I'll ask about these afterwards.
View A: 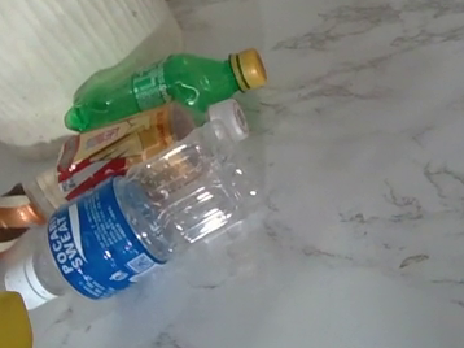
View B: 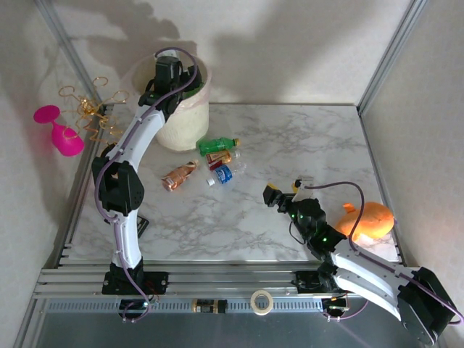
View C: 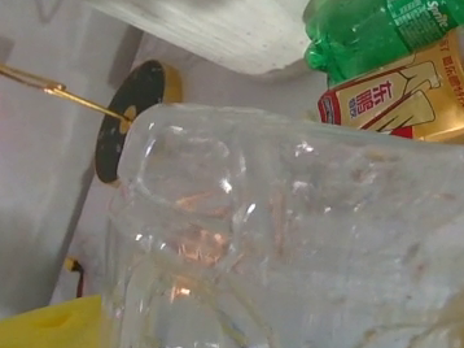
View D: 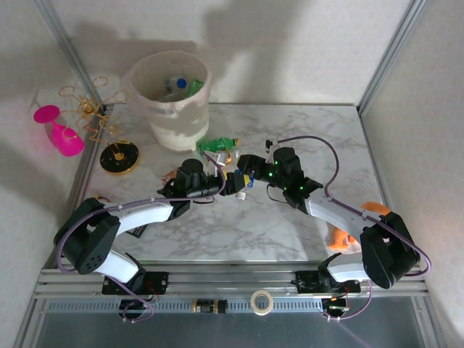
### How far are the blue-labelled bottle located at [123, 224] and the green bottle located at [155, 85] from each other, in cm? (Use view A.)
13.1 centimetres

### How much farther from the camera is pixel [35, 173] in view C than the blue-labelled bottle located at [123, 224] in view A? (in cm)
42.2 centimetres

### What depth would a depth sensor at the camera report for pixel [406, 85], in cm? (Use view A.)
34.0 centimetres

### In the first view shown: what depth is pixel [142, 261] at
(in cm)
30.0 centimetres

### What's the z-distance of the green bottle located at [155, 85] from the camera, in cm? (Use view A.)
38.4 centimetres

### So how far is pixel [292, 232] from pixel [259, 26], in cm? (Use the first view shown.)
26.1 centimetres

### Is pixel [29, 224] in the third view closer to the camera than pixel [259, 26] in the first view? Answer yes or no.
no

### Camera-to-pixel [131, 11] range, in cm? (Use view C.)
34.3 centimetres

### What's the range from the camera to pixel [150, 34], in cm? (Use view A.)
47.4 centimetres

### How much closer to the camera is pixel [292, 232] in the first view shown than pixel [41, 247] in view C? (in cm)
41.9 centimetres

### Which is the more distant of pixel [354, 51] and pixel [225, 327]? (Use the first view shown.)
pixel [354, 51]

